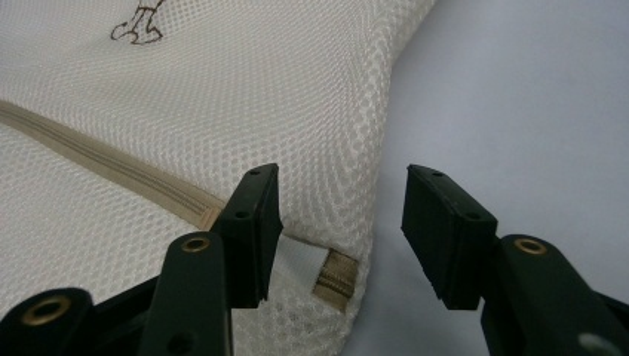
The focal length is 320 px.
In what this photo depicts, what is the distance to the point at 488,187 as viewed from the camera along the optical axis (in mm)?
127

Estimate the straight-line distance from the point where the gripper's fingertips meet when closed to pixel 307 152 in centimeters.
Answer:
2.6

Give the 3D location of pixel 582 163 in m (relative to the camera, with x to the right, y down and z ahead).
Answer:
(0.107, -0.005, 0.127)

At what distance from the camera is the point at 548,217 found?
11.8 centimetres

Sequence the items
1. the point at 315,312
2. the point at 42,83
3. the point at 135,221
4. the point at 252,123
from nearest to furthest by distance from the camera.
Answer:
the point at 315,312 < the point at 135,221 < the point at 252,123 < the point at 42,83

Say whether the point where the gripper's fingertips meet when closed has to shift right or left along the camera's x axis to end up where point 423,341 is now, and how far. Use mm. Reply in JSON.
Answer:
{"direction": "right", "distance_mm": 26}

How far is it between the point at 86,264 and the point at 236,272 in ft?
0.261

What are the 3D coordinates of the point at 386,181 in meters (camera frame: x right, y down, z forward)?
(0.030, 0.002, 0.134)

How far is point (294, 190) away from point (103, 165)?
0.105 metres

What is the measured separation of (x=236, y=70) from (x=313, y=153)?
87 millimetres

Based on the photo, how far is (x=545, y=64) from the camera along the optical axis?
0.157 metres

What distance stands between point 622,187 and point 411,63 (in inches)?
4.06

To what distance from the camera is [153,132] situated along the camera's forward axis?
161 mm

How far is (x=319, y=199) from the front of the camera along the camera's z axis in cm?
10.2

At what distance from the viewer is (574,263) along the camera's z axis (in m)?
0.108

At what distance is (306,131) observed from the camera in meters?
0.141

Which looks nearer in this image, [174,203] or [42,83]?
[174,203]

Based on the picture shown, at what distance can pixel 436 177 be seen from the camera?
90mm

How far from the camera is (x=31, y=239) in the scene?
0.441ft

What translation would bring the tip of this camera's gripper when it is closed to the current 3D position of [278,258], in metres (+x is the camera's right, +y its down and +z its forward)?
(-0.020, 0.018, -0.014)

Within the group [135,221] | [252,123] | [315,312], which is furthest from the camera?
[252,123]

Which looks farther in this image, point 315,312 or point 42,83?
point 42,83

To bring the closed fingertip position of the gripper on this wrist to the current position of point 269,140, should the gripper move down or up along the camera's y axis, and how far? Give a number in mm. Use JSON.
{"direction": "up", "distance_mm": 23}

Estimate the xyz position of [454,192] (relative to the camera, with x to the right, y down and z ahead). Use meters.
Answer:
(0.035, 0.004, 0.081)

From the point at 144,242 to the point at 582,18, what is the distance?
0.780 ft

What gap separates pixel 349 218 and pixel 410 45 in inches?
4.89
